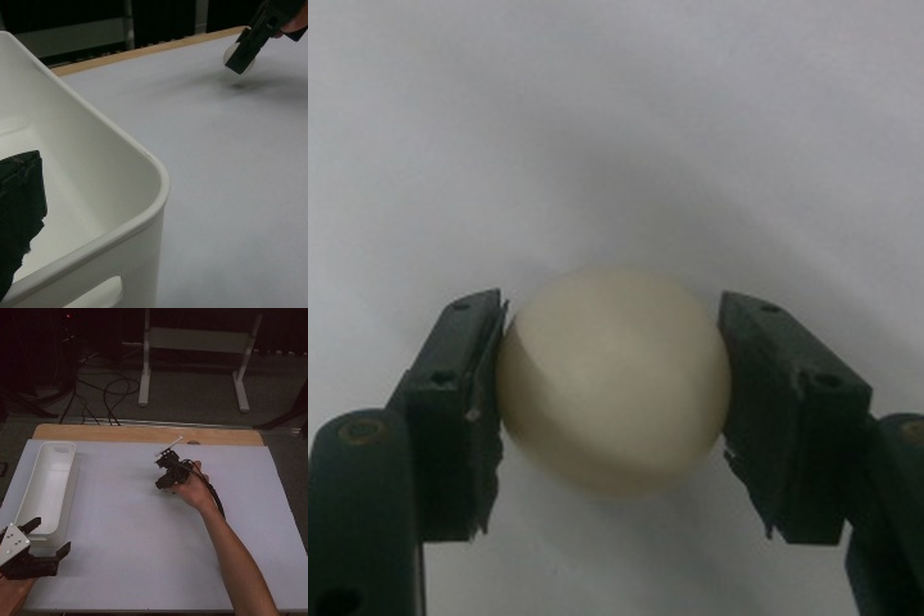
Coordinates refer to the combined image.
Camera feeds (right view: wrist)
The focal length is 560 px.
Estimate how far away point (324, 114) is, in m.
0.15
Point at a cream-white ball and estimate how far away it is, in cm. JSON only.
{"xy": [614, 378], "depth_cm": 7.4}
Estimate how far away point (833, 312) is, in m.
0.14
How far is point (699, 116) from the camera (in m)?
0.15
